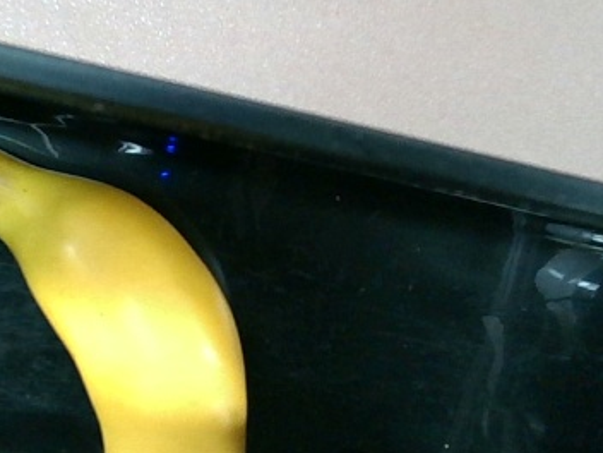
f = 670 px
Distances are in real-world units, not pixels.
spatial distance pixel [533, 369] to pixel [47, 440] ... 0.14 m
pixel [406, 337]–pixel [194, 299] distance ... 0.07 m
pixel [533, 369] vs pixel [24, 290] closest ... pixel [24, 290]
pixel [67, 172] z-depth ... 0.17 m
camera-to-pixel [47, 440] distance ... 0.18 m
